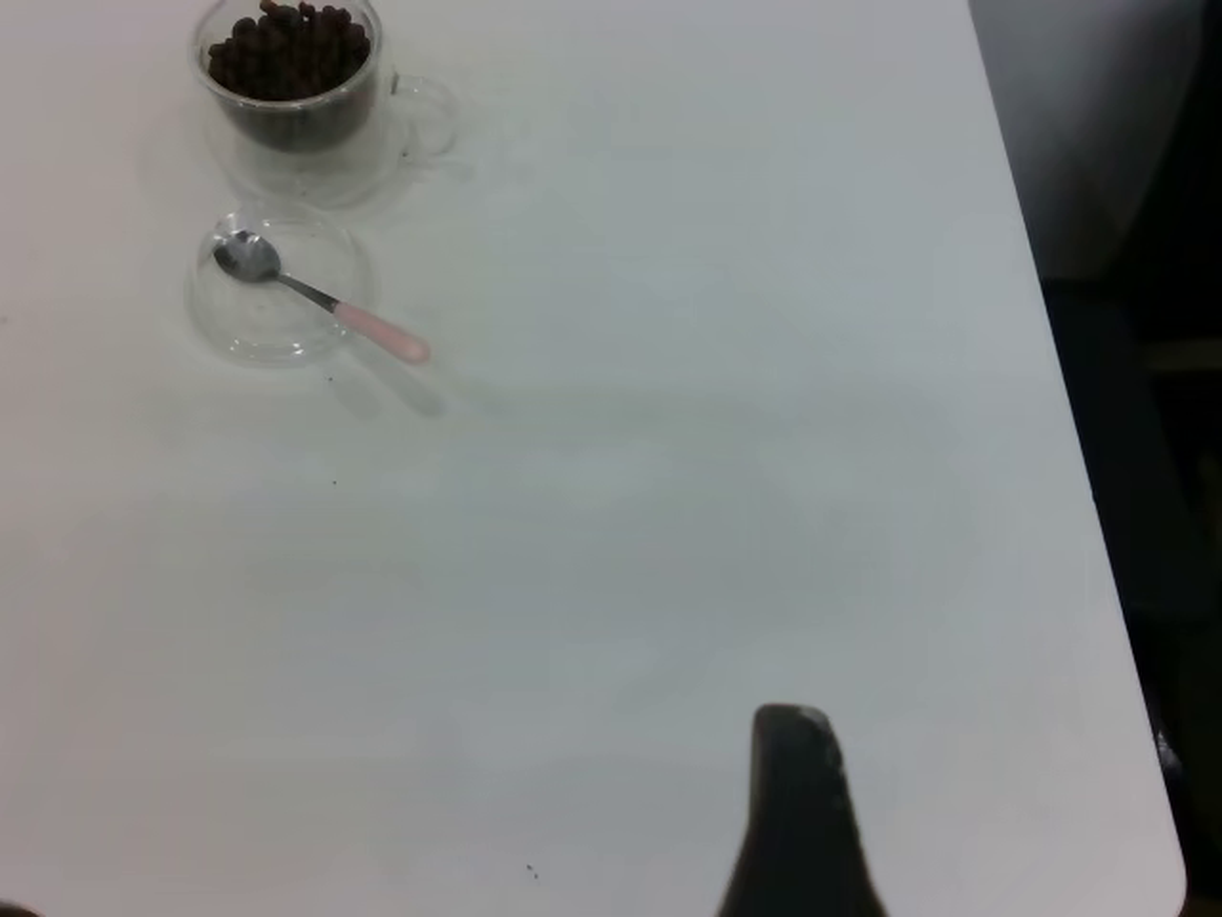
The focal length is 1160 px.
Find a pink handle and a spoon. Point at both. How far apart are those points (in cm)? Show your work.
Pink handle: pixel (388, 335), depth: about 53.8 cm
Spoon: pixel (243, 253), depth: about 56.0 cm
Gap across the image: about 8.4 cm
Depth gap = 56.0 - 53.8 = 2.2 cm
Distance = sqrt(gap across the image^2 + depth gap^2) = sqrt(8.4^2 + 2.2^2) = 8.7 cm
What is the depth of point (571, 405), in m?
0.533
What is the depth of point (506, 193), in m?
0.591
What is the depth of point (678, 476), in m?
0.518
